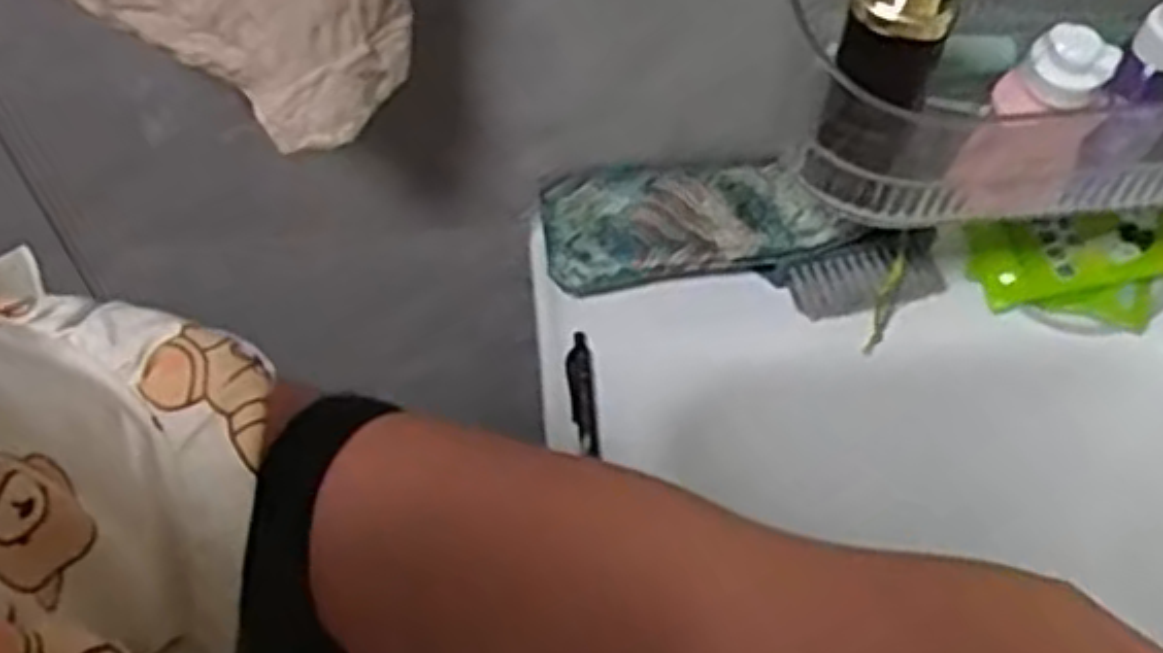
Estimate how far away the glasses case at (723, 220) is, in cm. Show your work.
Edges: (548, 270), (869, 230)
True size ≈ 19.4 cm
Size in pixels = √((869 - 548)² + (270 - 230)²) = 323 px
Focal length ≈ 1200 px
Distance = focal length × true size / size in pixels = 1200 × 19.4 / 323 = 72.1 cm
